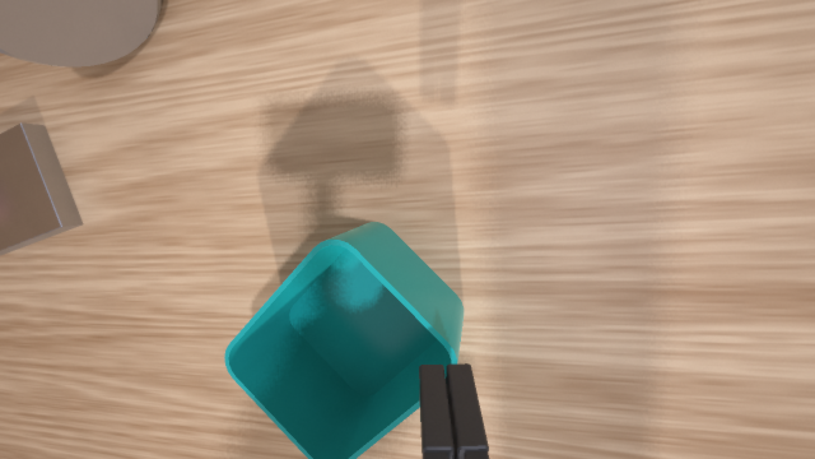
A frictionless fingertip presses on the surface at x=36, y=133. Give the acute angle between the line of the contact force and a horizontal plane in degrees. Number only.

0

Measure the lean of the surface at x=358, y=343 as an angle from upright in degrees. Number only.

90

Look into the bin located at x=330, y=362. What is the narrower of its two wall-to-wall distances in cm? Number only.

7.5

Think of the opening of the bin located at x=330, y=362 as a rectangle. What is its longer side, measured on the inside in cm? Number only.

8.9

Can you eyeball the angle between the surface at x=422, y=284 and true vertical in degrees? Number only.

0

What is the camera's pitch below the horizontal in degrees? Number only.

75

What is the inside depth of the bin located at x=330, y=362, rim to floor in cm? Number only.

5.2

